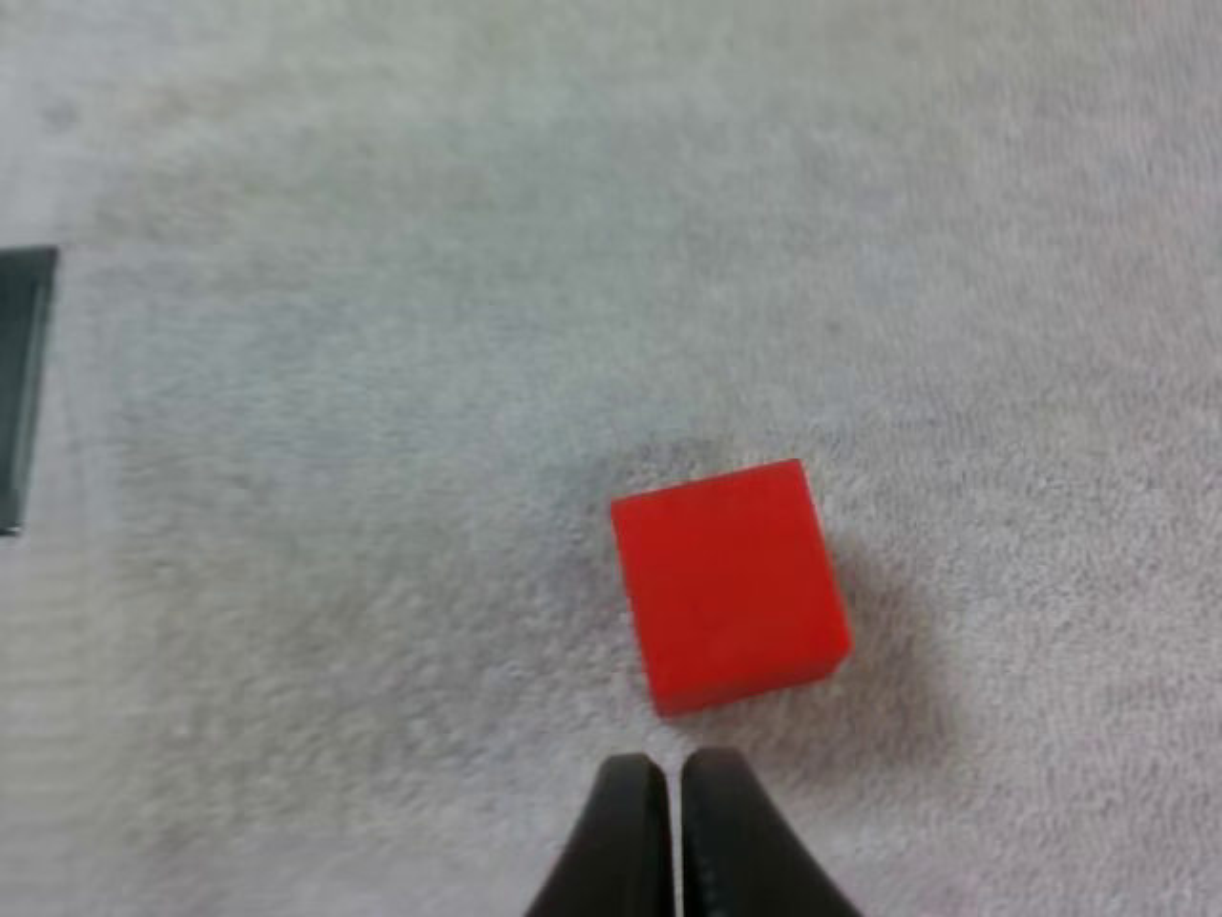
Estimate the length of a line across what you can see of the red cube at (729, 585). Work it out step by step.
Actual size ≈ 3.4 cm
Edges: (633, 610), (829, 561)
Size in pixels = √((829 − 633)² + (610 − 561)²) = 202 px
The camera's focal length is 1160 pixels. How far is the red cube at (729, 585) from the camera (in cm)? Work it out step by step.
Depth = focal length × actual size ÷ size in pixels = 1160 × 3.4 ÷ 202 = 19.5 cm
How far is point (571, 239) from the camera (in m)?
0.254
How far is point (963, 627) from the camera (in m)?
0.229
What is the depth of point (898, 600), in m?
0.231
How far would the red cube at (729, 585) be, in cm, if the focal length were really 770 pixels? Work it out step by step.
Depth = focal length × actual size ÷ size in pixels = 770 × 3.4 ÷ 202 = 13.0 cm
